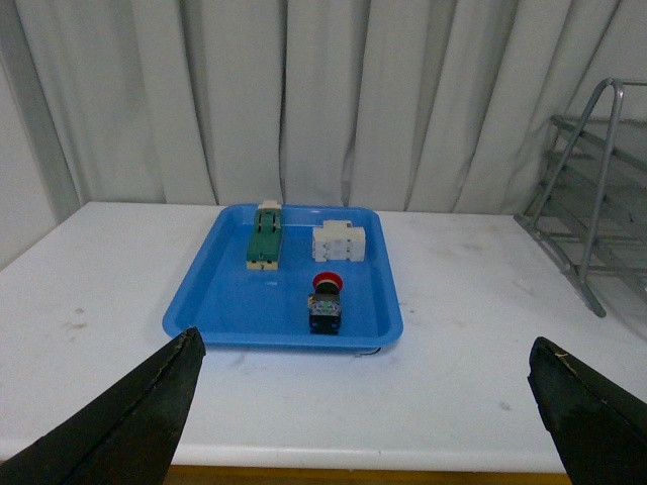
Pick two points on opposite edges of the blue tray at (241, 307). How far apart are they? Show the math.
Physical span ≈ 26.2 cm
Edges: (187, 272), (392, 281)
Span in pixels = √((392 - 187)² + (281 - 272)²) = 205 px
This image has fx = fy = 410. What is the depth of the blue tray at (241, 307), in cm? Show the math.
Distance from the camera = focal length × physical span / span in pixels = 410 × 26.2 / 205 = 52.4 cm
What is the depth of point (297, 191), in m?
0.723
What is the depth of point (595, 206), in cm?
49.8
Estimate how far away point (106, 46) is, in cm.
58.9
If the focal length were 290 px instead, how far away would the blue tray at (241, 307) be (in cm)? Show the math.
Distance from the camera = focal length × physical span / span in pixels = 290 × 26.2 / 205 = 37.1 cm
